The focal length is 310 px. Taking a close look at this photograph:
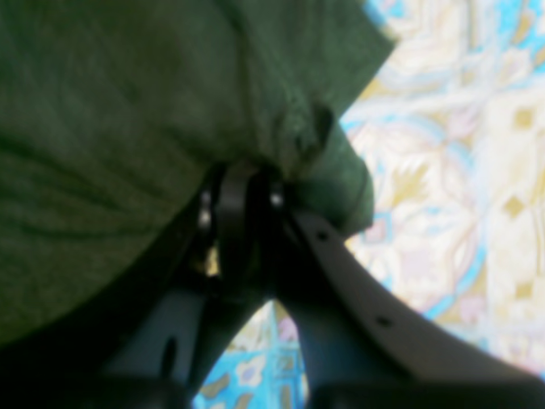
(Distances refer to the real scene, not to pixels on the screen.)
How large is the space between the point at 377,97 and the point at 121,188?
0.351 feet

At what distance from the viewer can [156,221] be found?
0.118 metres

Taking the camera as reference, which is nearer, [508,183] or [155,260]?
[155,260]

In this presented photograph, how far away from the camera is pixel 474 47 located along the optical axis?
0.420 feet

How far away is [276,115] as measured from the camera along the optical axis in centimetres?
11.3

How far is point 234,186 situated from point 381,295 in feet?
0.160

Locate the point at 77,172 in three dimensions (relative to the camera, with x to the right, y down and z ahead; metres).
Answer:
(-0.076, -0.012, 0.115)

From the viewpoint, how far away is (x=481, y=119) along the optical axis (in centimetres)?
13.1

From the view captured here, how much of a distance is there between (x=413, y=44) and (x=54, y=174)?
0.150 metres

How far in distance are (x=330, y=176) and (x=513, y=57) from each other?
0.089m

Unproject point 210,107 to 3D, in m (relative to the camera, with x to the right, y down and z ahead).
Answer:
(-0.023, -0.036, 0.114)

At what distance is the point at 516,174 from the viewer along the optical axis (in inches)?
5.28

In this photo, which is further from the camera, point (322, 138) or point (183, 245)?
point (322, 138)

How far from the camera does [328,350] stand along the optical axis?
0.235 ft

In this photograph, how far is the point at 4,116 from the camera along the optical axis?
11.1 centimetres

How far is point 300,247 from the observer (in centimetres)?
8.1

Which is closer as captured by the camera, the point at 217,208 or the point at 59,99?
the point at 217,208

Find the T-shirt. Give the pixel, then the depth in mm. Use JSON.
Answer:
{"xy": [54, 113], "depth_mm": 113}
